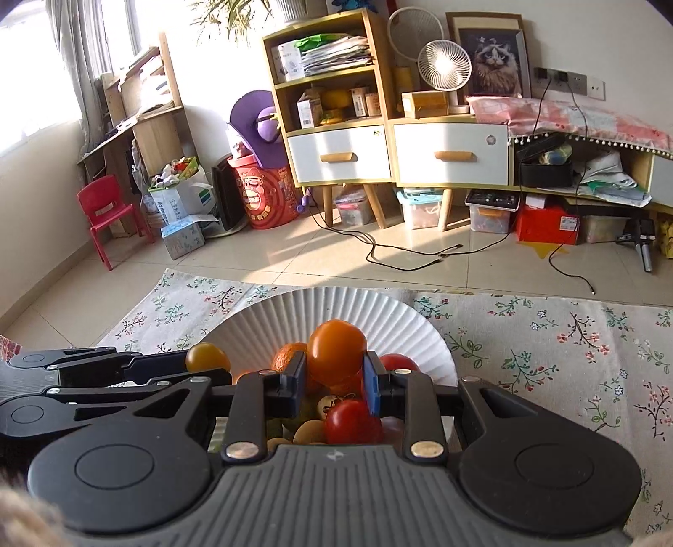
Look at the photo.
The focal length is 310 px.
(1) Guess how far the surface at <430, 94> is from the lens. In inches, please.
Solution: 31.1 in.
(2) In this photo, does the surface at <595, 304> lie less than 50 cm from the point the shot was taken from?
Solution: Yes.
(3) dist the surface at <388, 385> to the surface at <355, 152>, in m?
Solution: 1.002 m.
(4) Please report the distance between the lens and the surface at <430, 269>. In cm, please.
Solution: 90.5 cm.
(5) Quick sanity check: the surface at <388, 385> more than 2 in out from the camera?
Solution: Yes.
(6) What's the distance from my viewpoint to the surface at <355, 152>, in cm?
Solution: 97.9 cm.
